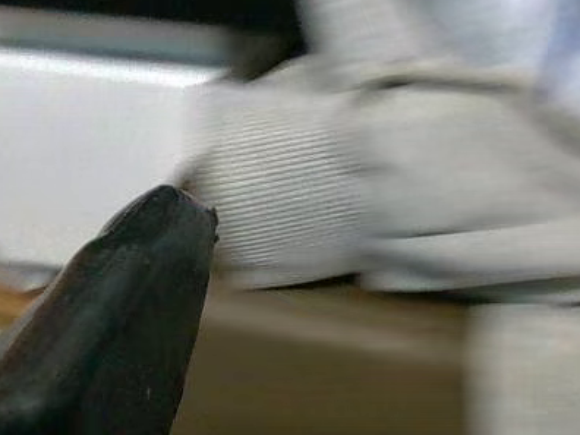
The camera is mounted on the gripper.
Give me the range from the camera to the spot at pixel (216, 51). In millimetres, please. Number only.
285

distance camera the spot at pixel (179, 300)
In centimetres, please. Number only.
8

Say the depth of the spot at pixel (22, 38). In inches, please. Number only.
13

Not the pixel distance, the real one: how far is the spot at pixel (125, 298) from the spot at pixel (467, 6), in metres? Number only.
0.21

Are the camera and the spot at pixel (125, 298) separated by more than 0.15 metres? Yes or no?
no

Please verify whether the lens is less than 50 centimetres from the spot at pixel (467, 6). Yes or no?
yes

